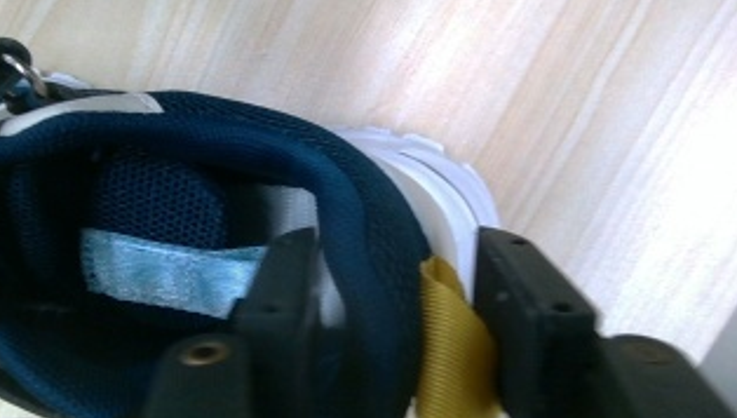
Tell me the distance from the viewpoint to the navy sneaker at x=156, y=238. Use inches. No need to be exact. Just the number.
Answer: 5
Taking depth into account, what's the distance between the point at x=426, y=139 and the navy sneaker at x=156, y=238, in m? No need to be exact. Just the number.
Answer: 0.10
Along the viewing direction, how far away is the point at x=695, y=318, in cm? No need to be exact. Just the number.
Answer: 19
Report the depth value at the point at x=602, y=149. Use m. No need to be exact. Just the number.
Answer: 0.18
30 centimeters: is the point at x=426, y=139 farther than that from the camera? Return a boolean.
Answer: false
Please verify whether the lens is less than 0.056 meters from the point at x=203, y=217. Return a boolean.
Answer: false
